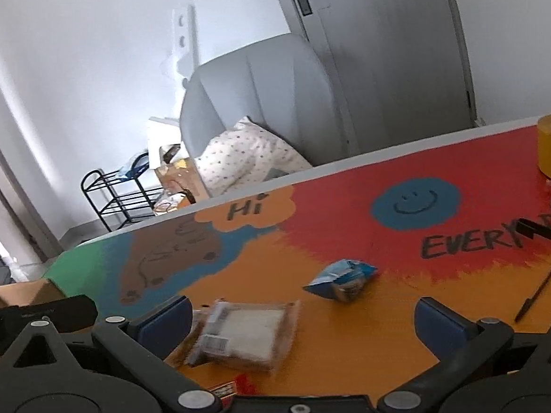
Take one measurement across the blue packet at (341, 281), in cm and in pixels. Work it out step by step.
Real size ≈ 3.4 cm
Endpoints: (328, 265), (355, 297)
Apparent size = √((355 - 328)² + (297 - 265)²) = 42 px
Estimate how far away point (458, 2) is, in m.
1.439
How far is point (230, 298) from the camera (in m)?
0.332
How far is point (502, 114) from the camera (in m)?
1.407
